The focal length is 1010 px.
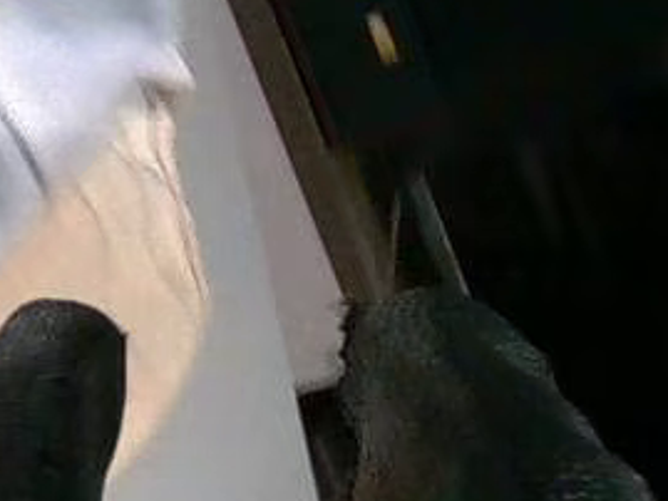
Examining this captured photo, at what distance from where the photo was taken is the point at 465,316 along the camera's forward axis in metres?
0.09

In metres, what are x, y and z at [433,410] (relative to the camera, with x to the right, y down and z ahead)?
(0.008, 0.013, 0.082)

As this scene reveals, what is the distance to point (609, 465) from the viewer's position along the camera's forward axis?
73mm

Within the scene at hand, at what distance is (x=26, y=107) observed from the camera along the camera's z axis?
131mm

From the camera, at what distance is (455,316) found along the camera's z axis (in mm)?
93

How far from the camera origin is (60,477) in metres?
0.07

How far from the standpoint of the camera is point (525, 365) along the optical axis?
86 millimetres

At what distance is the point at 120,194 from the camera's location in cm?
37.4

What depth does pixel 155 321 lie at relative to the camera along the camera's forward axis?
14.22 inches

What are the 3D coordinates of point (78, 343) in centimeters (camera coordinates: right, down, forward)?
(-2.2, 0.8, 8.3)

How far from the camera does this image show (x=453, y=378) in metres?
0.08
